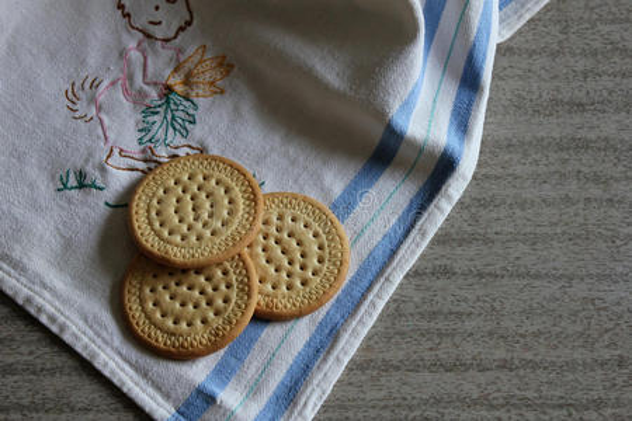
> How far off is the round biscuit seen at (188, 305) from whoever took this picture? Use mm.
518 millimetres
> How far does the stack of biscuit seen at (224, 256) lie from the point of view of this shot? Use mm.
516 millimetres
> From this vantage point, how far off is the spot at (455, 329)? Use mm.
540 millimetres
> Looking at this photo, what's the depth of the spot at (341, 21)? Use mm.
574 millimetres
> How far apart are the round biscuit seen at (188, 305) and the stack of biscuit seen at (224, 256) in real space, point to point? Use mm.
30 millimetres
